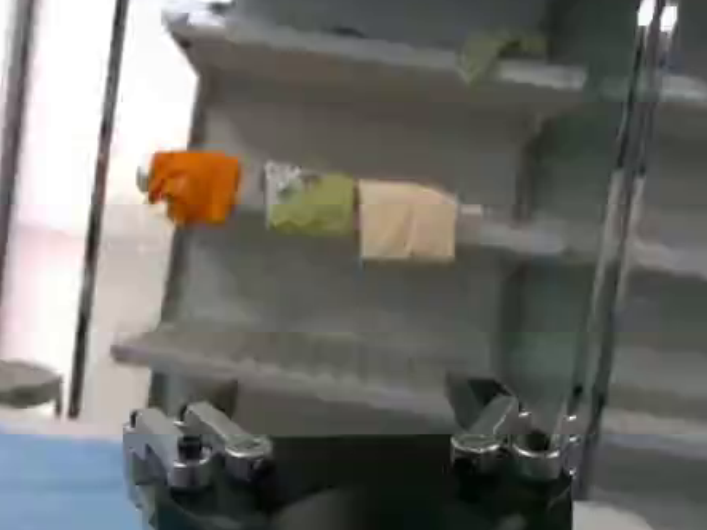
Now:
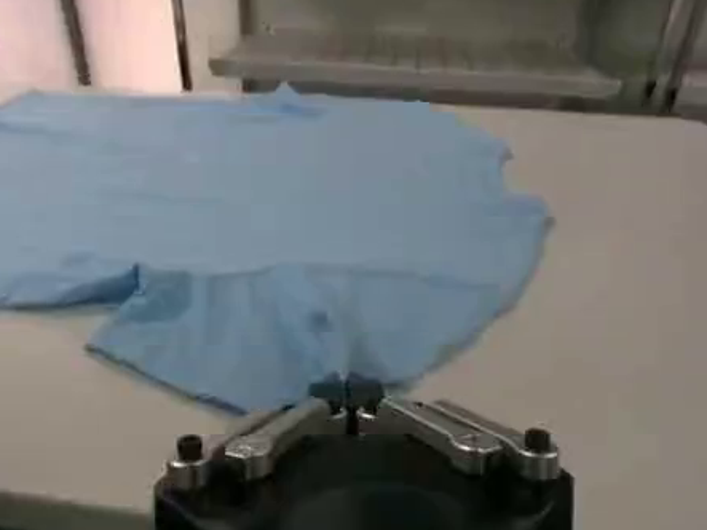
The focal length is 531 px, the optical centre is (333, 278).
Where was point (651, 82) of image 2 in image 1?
[573, 416]
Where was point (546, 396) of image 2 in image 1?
out of view
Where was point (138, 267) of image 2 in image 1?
out of view
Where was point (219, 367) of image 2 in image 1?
out of view
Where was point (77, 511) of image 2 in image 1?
out of view
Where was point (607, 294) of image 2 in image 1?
out of view
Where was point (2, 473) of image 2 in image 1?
out of view
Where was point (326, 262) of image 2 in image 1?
out of view
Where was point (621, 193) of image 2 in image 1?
out of view
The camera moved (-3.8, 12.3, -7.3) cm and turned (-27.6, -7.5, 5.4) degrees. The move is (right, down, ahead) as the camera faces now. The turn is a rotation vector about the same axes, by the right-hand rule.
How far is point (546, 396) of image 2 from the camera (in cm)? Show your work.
In image 1: out of view, so can't triangulate
Depth by eye ~ 24.1 cm
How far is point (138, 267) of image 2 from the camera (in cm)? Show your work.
In image 1: out of view, so can't triangulate
Depth by eye ~ 31.9 cm
